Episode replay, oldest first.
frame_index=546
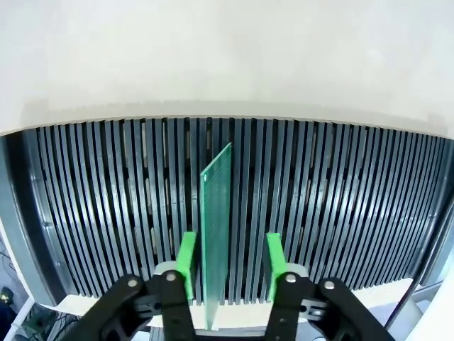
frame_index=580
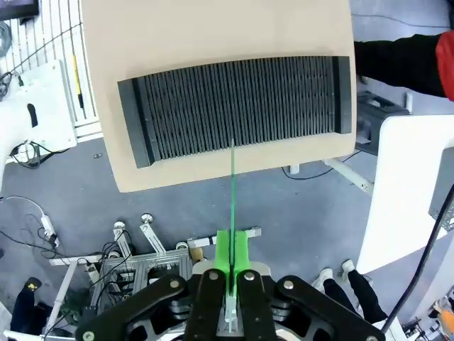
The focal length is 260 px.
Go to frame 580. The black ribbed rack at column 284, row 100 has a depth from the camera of 50.9 cm.
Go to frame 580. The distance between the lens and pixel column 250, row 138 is 53.2 cm.
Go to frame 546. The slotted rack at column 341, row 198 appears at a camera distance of 20.3 cm.
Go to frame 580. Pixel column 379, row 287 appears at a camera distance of 236.5 cm.
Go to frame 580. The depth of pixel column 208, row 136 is 51.6 cm.
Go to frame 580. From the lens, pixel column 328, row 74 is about 49.8 cm away.
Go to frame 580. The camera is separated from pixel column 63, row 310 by 155.8 cm.
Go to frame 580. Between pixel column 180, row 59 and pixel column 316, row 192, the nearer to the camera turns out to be pixel column 180, row 59.
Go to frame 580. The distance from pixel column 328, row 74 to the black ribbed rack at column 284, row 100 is 12.0 cm.
